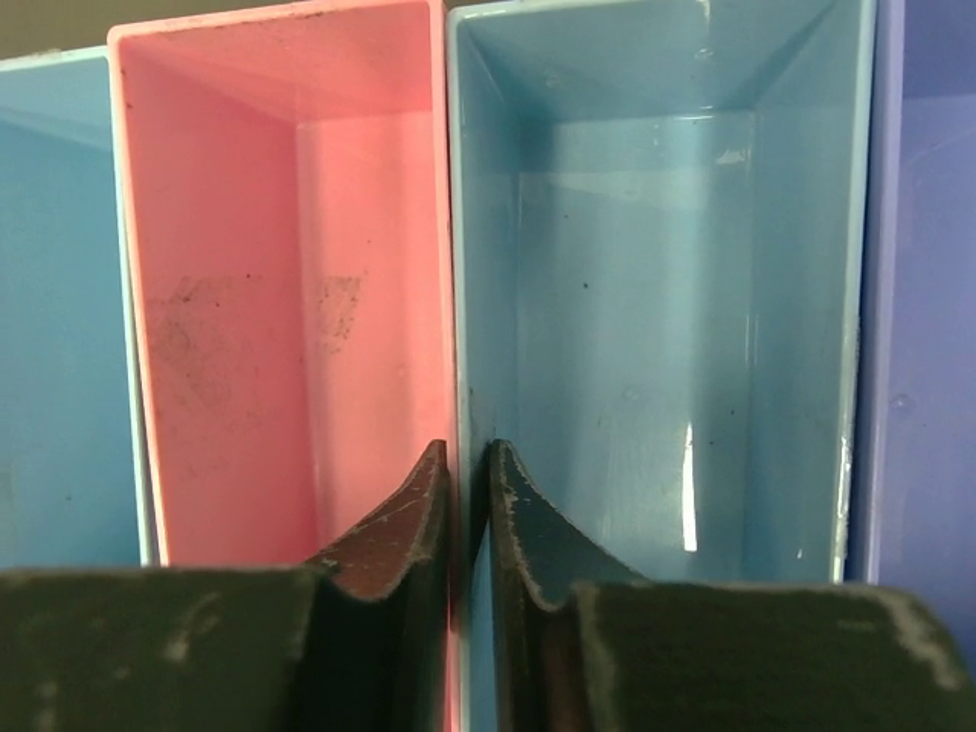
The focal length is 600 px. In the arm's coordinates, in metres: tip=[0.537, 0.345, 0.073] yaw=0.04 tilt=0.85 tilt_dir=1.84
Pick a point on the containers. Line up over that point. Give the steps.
Containers: at (488, 229)
Spot straight below the gripper: (503, 430)
Error right in the picture ≈ 0.005 m (measured parallel to the ground, though from here the point appears left of the landing spot)
Error up in the picture ≈ 0.054 m
Picture right, in the arm's axes = (cos(yaw), sin(yaw)) = (cos(0.04), sin(0.04)) = (0.999, 0.040)
Picture up, in the arm's axes = (-sin(yaw), cos(yaw)) = (-0.040, 0.999)
Move = error right × picture right + error up × picture up = 0.005 × (0.999, 0.040) + 0.054 × (-0.040, 0.999) = (0.003, 0.054) m
Goal = tip + move = (0.537, 0.345) + (0.003, 0.054) = (0.540, 0.399) m
Distance to move = √(0.003² + 0.054²) = 0.054 m
Already lined up (within 0.02 m)? 0.054 ≥ 0.02, so no
